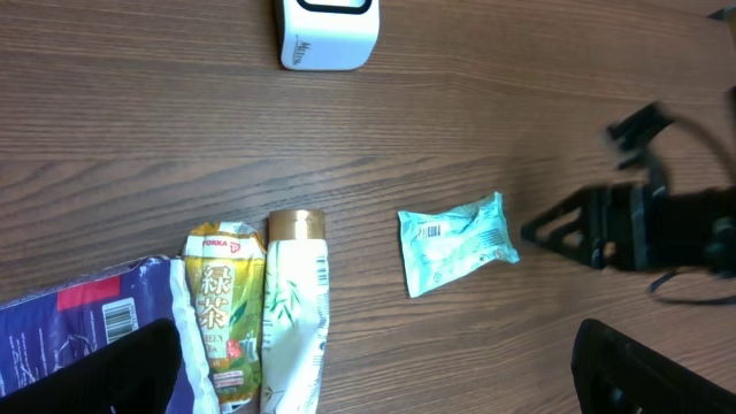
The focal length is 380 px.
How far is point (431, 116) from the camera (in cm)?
42.5
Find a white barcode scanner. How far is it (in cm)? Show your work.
Location: (328, 28)
Endpoints: (280, 35), (377, 35)
Size in pixels = 377 − 280 = 97 px
Physical size ≈ 8.9 cm
Depth = focal length × physical size ÷ size in pixels = 380 × 8.9 ÷ 97 = 34.9 cm
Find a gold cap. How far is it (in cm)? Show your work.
Location: (294, 224)
Endpoints: (268, 226), (324, 223)
Size in pixels = √((324 − 268)² + (226 − 223)²) = 56 px
Physical size ≈ 4.7 cm
Depth = focal length × physical size ÷ size in pixels = 380 × 4.7 ÷ 56 = 31.9 cm
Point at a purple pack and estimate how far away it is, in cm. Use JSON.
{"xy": [64, 321], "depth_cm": 21.5}
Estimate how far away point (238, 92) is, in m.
0.350
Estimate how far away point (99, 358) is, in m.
0.072
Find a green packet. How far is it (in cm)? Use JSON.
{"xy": [455, 239], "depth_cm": 40.1}
